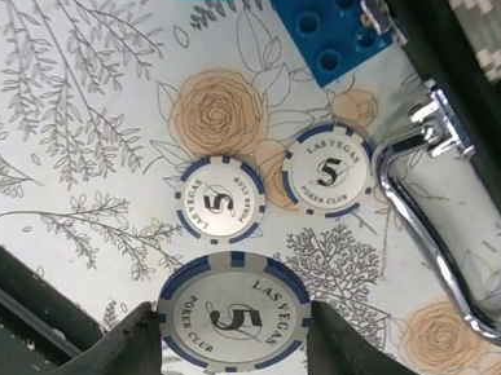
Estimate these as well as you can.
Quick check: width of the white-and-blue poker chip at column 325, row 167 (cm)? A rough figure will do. About 4 cm.
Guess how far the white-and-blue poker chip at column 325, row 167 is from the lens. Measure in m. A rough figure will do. Estimated at 0.24 m.
